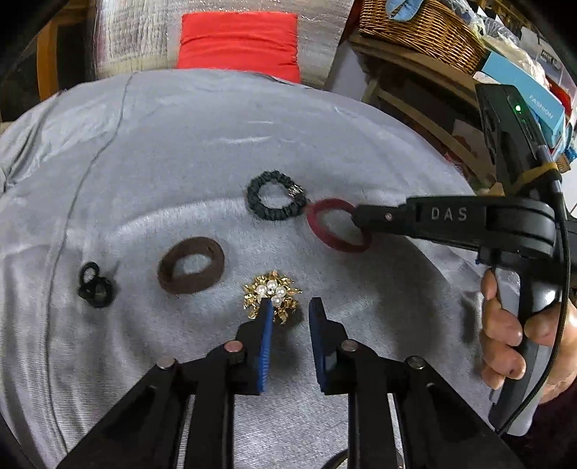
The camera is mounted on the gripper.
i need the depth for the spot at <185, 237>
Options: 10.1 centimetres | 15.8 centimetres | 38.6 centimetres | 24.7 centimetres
15.8 centimetres
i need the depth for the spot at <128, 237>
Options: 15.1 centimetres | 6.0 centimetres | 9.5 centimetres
15.1 centimetres
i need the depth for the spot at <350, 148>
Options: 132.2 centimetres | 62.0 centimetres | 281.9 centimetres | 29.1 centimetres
29.1 centimetres
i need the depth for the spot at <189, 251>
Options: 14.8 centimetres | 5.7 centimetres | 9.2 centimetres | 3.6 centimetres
14.8 centimetres
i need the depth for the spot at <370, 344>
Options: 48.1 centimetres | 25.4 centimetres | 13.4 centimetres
13.4 centimetres
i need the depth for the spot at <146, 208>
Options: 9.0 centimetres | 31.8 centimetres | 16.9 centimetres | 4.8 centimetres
16.9 centimetres
